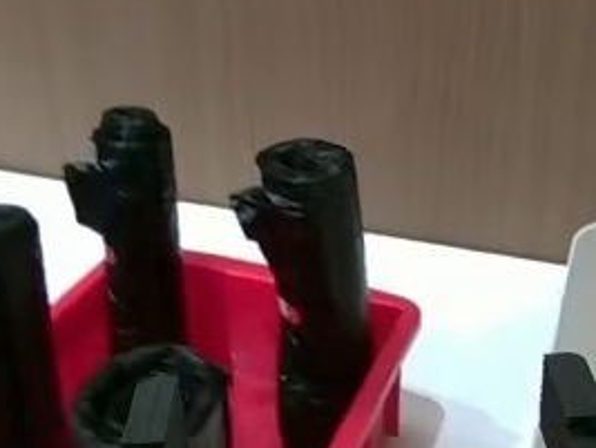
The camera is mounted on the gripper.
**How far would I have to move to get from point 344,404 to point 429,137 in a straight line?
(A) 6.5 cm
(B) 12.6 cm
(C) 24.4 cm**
C

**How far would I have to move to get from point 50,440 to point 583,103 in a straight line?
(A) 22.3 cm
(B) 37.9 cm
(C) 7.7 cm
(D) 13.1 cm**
B

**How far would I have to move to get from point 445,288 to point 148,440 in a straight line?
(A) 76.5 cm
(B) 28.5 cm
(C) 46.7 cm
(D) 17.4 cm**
C

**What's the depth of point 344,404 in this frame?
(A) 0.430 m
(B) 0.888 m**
A

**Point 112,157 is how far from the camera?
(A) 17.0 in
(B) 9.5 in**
A

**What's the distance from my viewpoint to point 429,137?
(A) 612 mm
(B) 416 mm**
A

